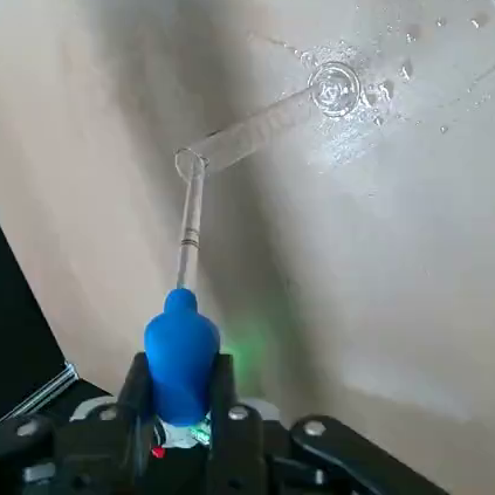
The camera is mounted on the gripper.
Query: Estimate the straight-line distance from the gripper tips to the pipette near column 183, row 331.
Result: Distance is 0.9 inches.
